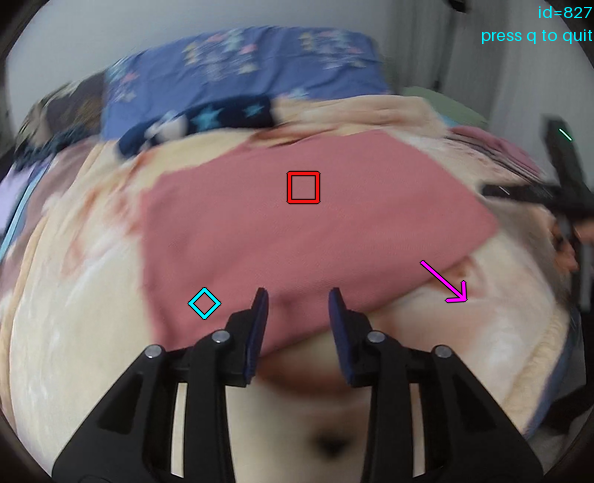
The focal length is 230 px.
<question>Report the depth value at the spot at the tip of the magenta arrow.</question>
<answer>16.1 centimetres</answer>
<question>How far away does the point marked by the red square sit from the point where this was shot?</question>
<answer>25.5 centimetres</answer>
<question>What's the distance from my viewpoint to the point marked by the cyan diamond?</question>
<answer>15.1 centimetres</answer>
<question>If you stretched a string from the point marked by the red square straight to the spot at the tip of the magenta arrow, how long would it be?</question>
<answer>20.8 centimetres</answer>
